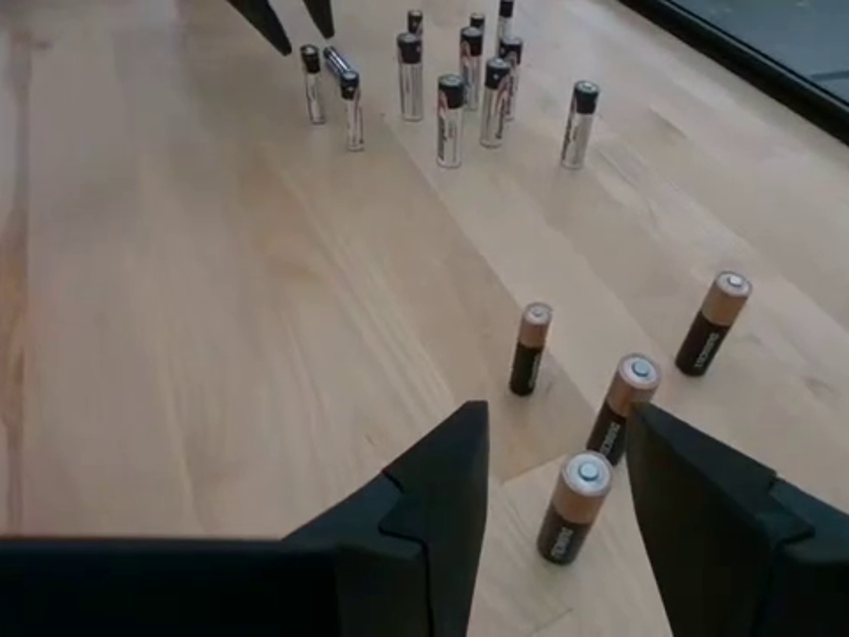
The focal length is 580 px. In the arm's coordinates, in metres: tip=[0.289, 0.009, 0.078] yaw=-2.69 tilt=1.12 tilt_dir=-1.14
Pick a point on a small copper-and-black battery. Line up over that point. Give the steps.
Small copper-and-black battery: at (584, 480)
Going straight down, the gripper lands at: (530, 587)
Offset right in the picture ≈ 0.011 m
Offset up in the picture ≈ 0.010 m
Picture right, in the arm's axes = (cos(yaw), sin(yaw)) = (cos(-2.69), sin(-2.69)) = (-0.900, -0.436)
Picture up, in the arm's axes = (-sin(yaw), cos(yaw)) = (0.436, -0.900)
Move = offset right × picture right + offset up × picture up = 0.011 × (-0.900, -0.436) + 0.010 × (0.436, -0.900) = (-0.006, -0.014) m
New position = tip + move = (0.289, 0.009) + (-0.006, -0.014) = (0.283, -0.005) m
Distance to move = √((-0.006)² + (-0.014)²) = 0.015 m
Lined up to begin with (within 0.02 m)? 0.015 < 0.02, so yes
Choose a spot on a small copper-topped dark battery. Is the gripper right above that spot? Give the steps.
Small copper-topped dark battery: at (729, 291)
Going straight down, the gripper lands at: (530, 587)
Offset right in the picture ≈ 0.070 m
Offset up in the picture ≈ 0.088 m
Picture right, in the arm's axes = (cos(yaw), sin(yaw)) = (cos(-2.69), sin(-2.69)) = (-0.900, -0.436)
Picture up, in the arm's axes = (-sin(yaw), cos(yaw)) = (0.436, -0.900)
Move = offset right × picture right + offset up × picture up = 0.070 × (-0.900, -0.436) + 0.088 × (0.436, -0.900) = (-0.025, -0.110) m
New position = tip + move = (0.289, 0.009) + (-0.025, -0.110) = (0.264, -0.101) m
Distance to move = √((-0.025)² + (-0.110)²) = 0.113 m
Lined up (within 0.02 m)? 0.113 ≥ 0.02, so no
